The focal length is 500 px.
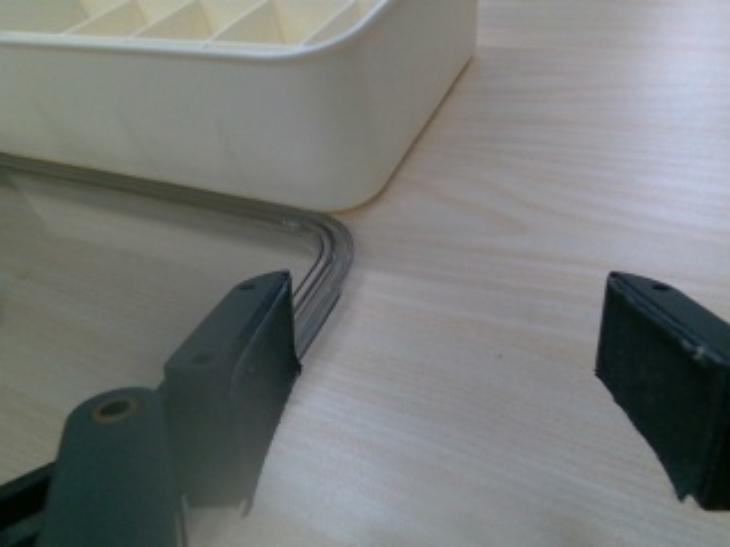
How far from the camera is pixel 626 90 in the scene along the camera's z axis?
259mm

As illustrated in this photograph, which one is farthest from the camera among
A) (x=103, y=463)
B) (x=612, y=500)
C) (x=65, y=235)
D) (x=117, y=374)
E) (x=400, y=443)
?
(x=65, y=235)

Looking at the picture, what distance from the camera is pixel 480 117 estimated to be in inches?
10.38

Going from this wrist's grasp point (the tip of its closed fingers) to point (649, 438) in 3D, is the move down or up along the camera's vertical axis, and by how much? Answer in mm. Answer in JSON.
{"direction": "down", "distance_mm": 22}

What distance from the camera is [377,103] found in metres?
0.20

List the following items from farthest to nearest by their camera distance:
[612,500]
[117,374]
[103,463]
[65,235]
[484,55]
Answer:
[484,55]
[65,235]
[117,374]
[612,500]
[103,463]

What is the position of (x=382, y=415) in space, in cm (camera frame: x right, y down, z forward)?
(0.6, 4.4, 15.4)

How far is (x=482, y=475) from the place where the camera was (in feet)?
0.44

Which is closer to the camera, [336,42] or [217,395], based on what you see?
[217,395]

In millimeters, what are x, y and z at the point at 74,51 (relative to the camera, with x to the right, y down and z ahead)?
(-118, -91, 211)

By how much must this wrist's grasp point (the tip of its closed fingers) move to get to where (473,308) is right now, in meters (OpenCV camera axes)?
(0.022, 0.006, 0.065)

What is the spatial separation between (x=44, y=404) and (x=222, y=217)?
0.10 metres

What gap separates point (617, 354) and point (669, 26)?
309 mm

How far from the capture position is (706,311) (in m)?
0.08

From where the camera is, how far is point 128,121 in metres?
0.23

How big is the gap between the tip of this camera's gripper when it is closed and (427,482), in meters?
0.06

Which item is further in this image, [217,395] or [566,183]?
[566,183]

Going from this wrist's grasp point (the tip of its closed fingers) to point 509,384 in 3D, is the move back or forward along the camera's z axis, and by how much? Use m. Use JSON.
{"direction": "forward", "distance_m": 0.041}

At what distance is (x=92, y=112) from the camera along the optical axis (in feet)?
0.78

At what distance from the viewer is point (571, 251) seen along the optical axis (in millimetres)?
187

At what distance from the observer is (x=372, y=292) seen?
0.19 meters

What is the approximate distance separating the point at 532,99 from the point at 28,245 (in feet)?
0.88

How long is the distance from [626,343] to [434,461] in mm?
74

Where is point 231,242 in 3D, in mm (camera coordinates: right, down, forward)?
(-58, -14, 225)

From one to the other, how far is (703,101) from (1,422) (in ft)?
1.09

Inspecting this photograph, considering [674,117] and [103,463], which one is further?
[674,117]

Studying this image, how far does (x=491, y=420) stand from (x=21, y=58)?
0.25 m
